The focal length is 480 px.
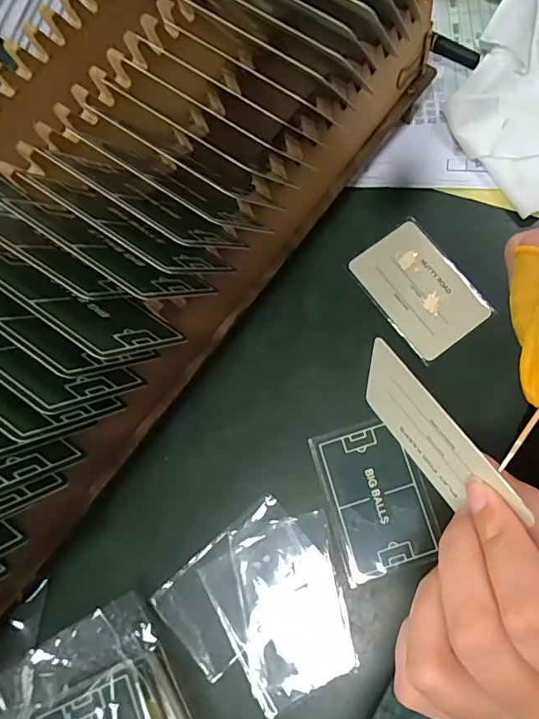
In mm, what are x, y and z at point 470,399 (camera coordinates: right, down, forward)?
(125, 25, 268)

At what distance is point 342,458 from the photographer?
27.8cm

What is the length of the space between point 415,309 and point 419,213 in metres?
0.070

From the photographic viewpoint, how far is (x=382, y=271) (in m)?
0.307

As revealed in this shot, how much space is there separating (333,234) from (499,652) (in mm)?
263

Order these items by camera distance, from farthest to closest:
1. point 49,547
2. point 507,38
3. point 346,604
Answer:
1. point 507,38
2. point 49,547
3. point 346,604

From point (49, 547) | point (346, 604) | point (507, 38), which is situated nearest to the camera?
point (346, 604)

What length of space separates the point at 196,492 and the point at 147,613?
2.71 inches

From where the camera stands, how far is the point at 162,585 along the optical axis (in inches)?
11.01

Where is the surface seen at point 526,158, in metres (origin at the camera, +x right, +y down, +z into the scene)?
(0.175, -0.133, 0.298)

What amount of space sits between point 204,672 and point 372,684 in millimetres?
91

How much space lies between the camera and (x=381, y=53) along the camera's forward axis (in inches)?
10.64

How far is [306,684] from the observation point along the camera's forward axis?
0.802 ft

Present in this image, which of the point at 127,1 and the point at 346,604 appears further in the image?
the point at 127,1

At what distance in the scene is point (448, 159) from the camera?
317mm

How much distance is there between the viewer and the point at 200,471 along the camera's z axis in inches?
11.74

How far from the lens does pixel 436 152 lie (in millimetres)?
321

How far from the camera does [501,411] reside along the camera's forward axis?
0.855ft

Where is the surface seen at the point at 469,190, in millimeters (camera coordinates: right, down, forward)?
(139, -113, 309)

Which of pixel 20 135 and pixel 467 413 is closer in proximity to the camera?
pixel 467 413

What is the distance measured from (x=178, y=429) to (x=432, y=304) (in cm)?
17.6

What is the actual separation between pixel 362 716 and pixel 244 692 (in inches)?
2.57

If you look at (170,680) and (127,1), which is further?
(127,1)
